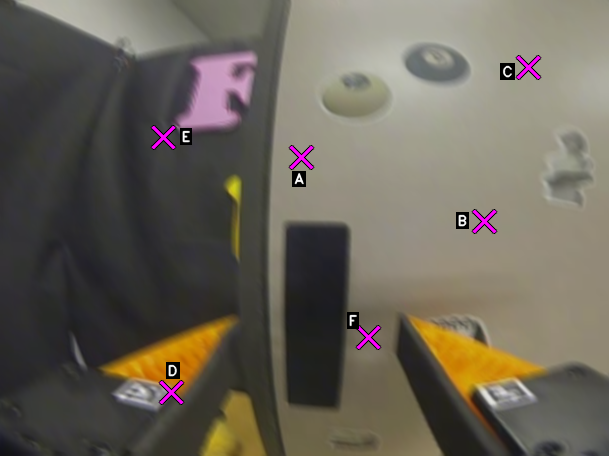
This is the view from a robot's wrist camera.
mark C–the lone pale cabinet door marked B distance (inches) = 4.7
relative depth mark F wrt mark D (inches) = 3.3
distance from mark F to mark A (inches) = 4.5
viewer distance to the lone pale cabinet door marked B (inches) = 6.2
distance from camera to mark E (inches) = 25.8
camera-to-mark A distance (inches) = 6.8
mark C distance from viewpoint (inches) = 6.0
